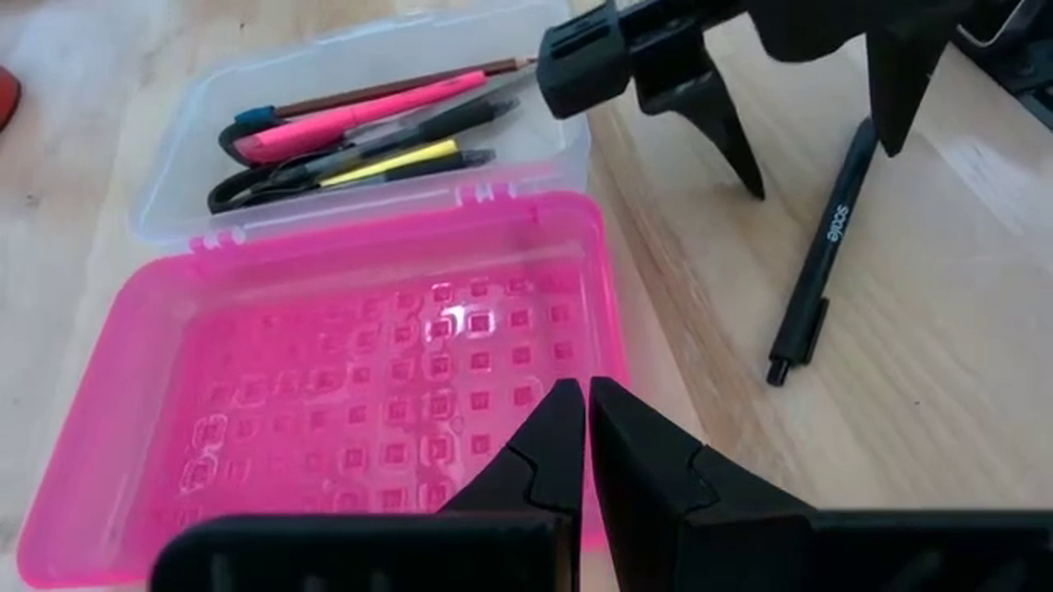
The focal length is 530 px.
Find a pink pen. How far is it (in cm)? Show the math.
Pixel: (313, 132)
Endpoints: (243, 156), (485, 75)
Size in pixels = sqrt((485 - 243)^2 + (156 - 75)^2) = 255 px
Physical size: about 13.9 cm
Distance from the camera = focal length * physical size / size in pixels = 530 * 13.9 / 255 = 28.9 cm
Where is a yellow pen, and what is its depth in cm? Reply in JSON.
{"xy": [445, 148], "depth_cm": 27.6}
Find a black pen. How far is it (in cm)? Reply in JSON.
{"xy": [807, 309], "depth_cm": 20.5}
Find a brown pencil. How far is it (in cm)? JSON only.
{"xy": [502, 66], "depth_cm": 30.4}
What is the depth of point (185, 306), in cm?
25.7
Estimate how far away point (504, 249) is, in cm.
24.2
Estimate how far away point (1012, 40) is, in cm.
24.7
